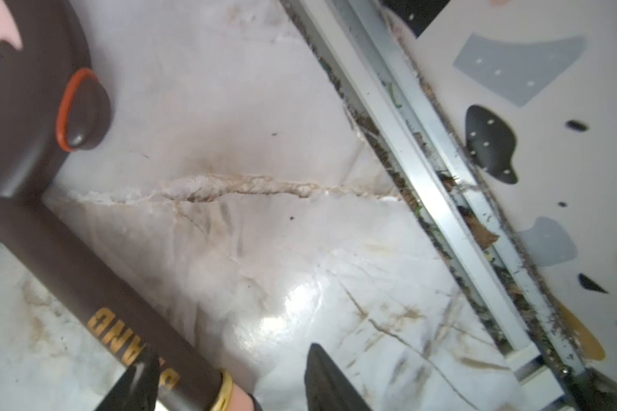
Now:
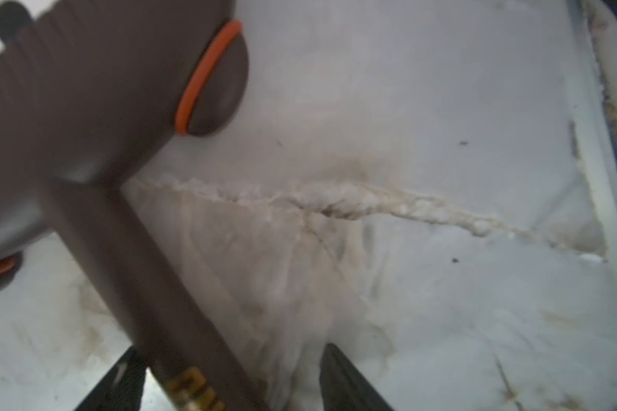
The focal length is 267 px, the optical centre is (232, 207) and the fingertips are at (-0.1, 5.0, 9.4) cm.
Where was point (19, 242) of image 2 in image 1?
out of view
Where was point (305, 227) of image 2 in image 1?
[178, 212]
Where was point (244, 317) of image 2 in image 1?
[149, 289]
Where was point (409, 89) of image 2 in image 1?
[227, 104]
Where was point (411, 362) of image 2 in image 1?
[281, 301]
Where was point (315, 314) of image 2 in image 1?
[200, 277]
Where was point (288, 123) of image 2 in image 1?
[149, 141]
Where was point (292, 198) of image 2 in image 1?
[164, 193]
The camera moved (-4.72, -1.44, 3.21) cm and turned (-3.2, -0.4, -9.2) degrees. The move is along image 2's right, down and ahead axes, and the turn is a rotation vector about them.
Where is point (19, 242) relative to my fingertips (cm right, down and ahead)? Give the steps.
Match in image 1: out of view, so can't triangulate
Depth: about 7.5 cm
Right of the camera = (x - centre x) * depth / focal length = (19 - 232) * 7.5 / 267 = -6.0 cm
Down from the camera = (y - centre y) * depth / focal length = (242 - 207) * 7.5 / 267 = 1.0 cm
Offset = (right, down, depth) - fingertips = (-6.0, 1.0, 7.5) - (-0.1, 5.0, 9.4) = (-5.9, -4.0, -1.9) cm
Between the fingers? no
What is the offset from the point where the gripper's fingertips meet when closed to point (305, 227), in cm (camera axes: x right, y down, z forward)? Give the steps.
Match in image 1: (178, 212)
Lens distortion: small
Corrected for the turn = (178, 212) rotated by (3.2, 0.4, 9.2) degrees = (181, 189)
Shift in x = 181 - 305 = -124 px
Pixels from centre = 181 - 232 = -51 px
Depth = (focal length * move right - pixels from centre * move ahead) / shift = (267 * (-4.72) - (-51) * 3.21) / (-124) = (-1260.24 - (-163.71)) / (-124) = -1096.53 / (-124) = 8.8 cm
Right of the camera = (x - centre x) * depth / focal length = (305 - 232) * 8.8 / 267 = 2.4 cm
Down from the camera = (y - centre y) * depth / focal length = (227 - 207) * 8.8 / 267 = 0.7 cm
Offset = (right, down, depth) - fingertips = (2.4, 0.7, 8.8) - (-0.1, 5.0, 9.4) = (2.5, -4.3, -0.6) cm
Between the fingers? no
